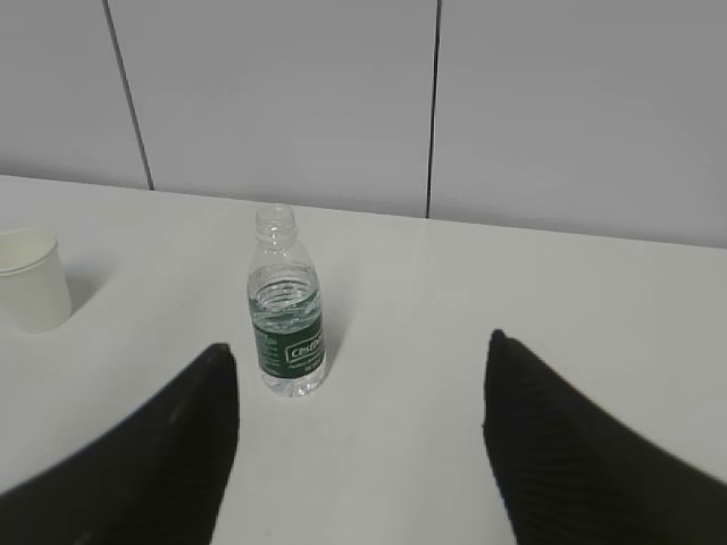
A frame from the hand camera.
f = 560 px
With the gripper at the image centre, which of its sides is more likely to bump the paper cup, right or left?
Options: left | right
left

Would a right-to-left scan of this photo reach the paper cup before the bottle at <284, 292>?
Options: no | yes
no

